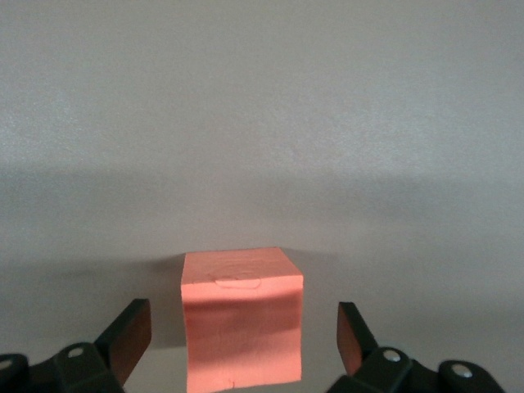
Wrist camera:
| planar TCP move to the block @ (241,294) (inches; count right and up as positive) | (0.0, 0.7) |
